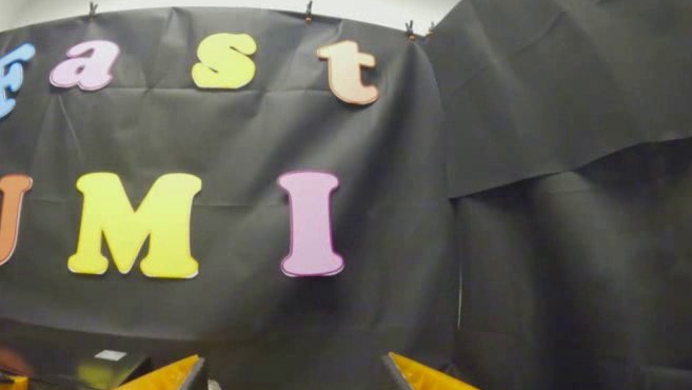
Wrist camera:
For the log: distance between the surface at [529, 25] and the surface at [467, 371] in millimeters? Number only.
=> 1035
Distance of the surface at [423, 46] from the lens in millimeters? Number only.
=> 1164
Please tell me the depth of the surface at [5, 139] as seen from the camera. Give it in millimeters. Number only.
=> 603
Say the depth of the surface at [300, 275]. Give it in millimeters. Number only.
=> 818
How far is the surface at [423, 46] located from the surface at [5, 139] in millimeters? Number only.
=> 1471
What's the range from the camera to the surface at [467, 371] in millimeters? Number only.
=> 746
